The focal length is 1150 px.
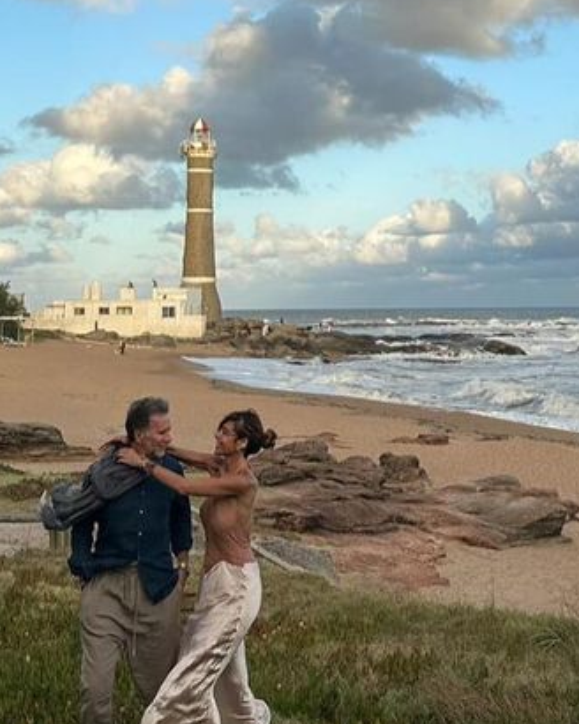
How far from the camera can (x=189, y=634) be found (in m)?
8.25

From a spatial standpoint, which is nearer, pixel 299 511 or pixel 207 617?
pixel 207 617

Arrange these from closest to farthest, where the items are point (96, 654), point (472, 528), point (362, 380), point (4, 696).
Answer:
point (96, 654) < point (4, 696) < point (472, 528) < point (362, 380)

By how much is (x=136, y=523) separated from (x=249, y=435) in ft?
3.04

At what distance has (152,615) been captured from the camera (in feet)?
27.1

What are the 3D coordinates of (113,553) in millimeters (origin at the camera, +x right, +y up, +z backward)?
(-1132, -1246, -8074)

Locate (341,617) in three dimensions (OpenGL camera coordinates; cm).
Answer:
(68, -307, -1450)

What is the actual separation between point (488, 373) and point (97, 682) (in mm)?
68957

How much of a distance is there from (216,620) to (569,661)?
6.02 meters

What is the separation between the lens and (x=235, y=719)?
28.8ft

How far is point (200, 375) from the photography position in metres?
74.4

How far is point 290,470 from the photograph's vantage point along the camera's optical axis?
27722mm

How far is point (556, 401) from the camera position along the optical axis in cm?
5314

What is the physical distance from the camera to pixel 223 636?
8.14 meters

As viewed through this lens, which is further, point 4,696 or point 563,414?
point 563,414

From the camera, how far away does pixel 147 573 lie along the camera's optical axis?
810 centimetres

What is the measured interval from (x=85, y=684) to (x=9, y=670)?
2765 mm

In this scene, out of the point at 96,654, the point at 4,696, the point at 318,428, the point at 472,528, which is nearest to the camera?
the point at 96,654

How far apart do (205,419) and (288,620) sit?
32.1 meters

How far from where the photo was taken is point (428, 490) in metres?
27.8

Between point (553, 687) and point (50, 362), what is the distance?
6548cm

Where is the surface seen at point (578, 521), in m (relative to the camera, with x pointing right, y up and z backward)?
(6.51, -3.59, -25.84)
